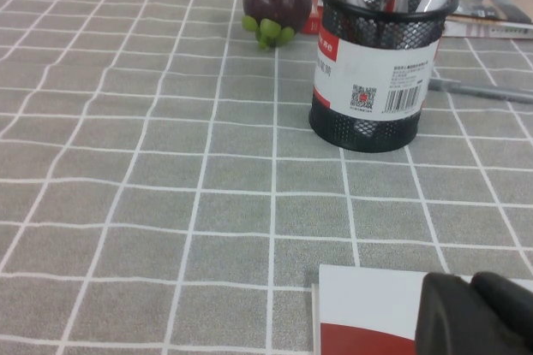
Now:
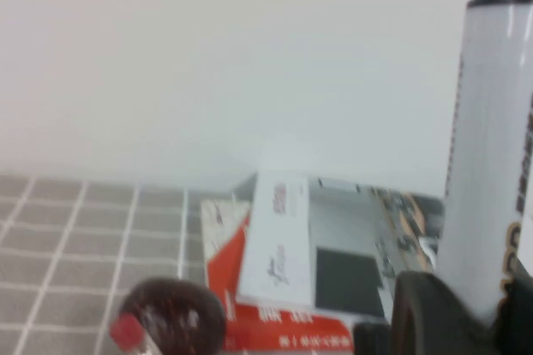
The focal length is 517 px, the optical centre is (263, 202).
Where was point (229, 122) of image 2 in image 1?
out of view
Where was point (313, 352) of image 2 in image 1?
hidden
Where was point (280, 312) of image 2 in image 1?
hidden
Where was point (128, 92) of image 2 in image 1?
out of view
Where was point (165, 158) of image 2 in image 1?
out of view
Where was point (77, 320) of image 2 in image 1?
[214, 19]
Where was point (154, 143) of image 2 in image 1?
out of view
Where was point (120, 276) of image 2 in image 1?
[237, 3]
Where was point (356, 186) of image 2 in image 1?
out of view
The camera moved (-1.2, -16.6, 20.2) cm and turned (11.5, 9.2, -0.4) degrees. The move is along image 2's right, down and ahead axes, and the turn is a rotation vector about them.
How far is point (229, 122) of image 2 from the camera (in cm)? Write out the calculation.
In image 1: out of view, so can't triangulate
Depth by eye ~ 50.6 cm
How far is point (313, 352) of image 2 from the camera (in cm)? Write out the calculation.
In image 1: hidden, so can't triangulate
Depth by eye ~ 36.7 cm
